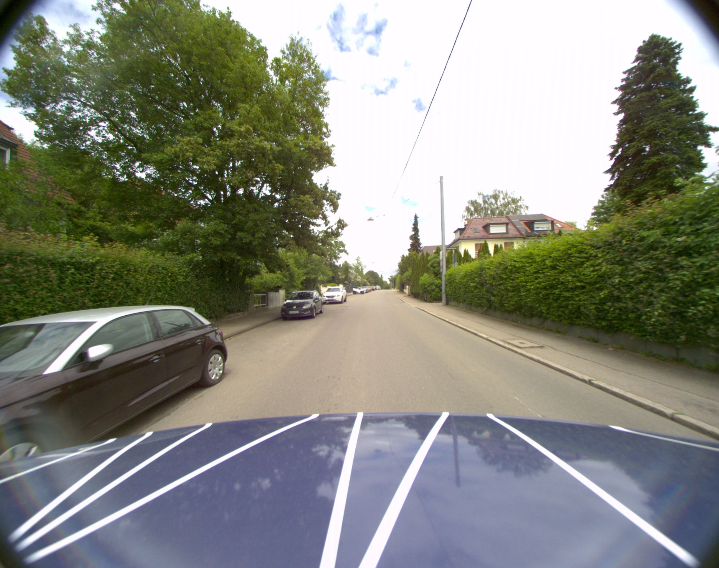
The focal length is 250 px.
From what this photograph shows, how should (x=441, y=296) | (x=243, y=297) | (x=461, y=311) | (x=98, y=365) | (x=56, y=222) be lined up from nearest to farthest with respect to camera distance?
(x=98, y=365), (x=56, y=222), (x=243, y=297), (x=461, y=311), (x=441, y=296)

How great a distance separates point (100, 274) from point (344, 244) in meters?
41.6

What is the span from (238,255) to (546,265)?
11116 millimetres

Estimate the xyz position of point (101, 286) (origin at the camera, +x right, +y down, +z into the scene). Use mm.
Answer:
(-6034, -16, 5875)

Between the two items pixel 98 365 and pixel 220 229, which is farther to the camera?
pixel 220 229

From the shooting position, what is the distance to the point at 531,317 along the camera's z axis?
8.22m

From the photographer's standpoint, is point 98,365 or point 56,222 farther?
point 56,222

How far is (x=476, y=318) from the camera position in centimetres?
1161

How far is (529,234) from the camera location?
33.5 meters

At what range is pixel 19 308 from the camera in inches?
175

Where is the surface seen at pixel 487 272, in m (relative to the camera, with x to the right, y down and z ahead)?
(5.48, -0.60, 10.90)

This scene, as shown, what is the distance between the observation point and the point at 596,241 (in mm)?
6074

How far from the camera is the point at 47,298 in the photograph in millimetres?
4874

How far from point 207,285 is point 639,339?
1242 centimetres

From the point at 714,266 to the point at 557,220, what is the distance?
134 feet

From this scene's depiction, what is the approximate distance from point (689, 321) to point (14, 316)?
1114 cm

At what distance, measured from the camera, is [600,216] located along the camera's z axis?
119ft

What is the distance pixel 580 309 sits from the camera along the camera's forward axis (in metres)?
6.12

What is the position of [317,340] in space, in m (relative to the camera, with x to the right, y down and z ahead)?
(-1.38, 1.70, 7.95)

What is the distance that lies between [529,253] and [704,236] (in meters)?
4.50

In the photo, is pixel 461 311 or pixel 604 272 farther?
pixel 461 311

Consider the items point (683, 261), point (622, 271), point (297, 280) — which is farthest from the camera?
point (297, 280)

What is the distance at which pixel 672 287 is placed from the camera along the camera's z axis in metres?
4.11
